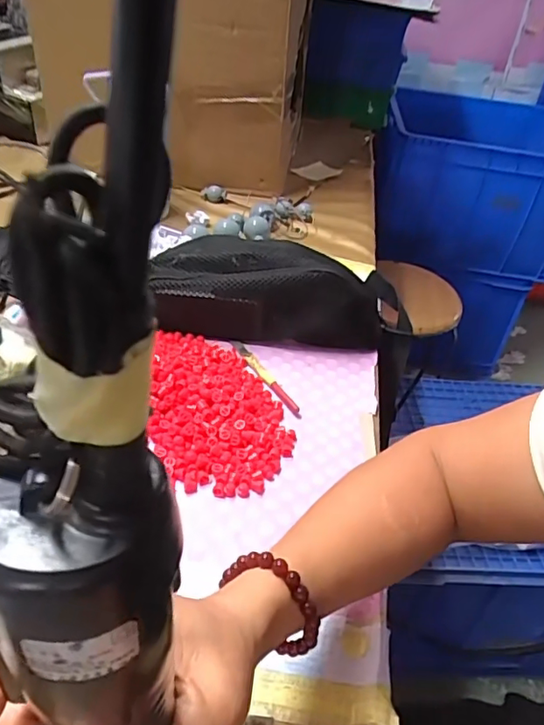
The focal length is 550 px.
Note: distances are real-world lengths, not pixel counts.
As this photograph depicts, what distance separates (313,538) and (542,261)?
166.3 centimetres

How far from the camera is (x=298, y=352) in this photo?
0.598m

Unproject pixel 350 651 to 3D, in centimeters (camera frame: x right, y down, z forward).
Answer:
(5.1, 18.8, 35.7)

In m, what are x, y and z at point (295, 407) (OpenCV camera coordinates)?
(0.022, 0.043, 0.525)

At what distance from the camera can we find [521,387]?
1295 millimetres

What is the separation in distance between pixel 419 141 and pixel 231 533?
1.434 meters

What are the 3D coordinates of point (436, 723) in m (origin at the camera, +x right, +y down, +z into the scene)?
(0.127, 0.279, 0.424)

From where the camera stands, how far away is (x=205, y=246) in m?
0.621

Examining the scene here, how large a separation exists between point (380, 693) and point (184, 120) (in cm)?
84.5

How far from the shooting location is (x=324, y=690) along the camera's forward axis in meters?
0.336

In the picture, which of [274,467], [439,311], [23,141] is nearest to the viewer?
[274,467]

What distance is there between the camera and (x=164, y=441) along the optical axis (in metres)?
0.468

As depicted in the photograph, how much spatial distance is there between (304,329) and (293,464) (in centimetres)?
17.6

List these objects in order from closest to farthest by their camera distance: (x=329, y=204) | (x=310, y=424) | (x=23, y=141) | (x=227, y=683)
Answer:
(x=227, y=683) → (x=310, y=424) → (x=329, y=204) → (x=23, y=141)

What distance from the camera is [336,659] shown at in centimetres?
35.2

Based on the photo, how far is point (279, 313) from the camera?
0.581m

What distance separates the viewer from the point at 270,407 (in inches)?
20.31

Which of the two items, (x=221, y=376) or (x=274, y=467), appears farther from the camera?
(x=221, y=376)

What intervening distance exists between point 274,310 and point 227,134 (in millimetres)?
460

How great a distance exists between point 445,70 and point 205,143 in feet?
6.551

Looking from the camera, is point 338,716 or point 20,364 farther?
point 20,364

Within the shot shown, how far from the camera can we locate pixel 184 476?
0.445 meters
